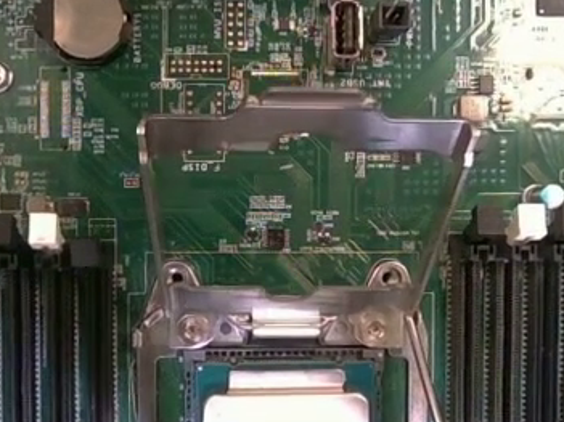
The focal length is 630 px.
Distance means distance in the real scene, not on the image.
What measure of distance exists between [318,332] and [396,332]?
0.79 inches

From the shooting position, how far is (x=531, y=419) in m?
0.167

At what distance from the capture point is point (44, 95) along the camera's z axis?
0.164 meters

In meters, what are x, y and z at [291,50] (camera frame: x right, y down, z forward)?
(0.002, -0.042, 0.169)

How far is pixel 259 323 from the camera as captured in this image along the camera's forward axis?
0.160 meters

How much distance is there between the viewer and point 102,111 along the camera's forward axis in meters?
0.165

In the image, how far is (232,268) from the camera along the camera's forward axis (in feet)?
0.545

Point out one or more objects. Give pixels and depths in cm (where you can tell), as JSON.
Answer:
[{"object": "motherboard", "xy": [209, 34], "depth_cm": 16.8}, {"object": "load plate", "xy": [400, 135]}]

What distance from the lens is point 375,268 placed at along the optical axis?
168mm

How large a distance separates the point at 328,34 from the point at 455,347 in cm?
8.9

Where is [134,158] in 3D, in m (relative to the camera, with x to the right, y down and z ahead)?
(-0.039, -0.014, 0.165)

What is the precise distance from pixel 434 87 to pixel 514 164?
0.030 metres

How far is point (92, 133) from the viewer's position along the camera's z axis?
0.165m

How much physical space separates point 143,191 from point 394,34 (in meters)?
0.076

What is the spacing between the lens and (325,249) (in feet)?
0.551
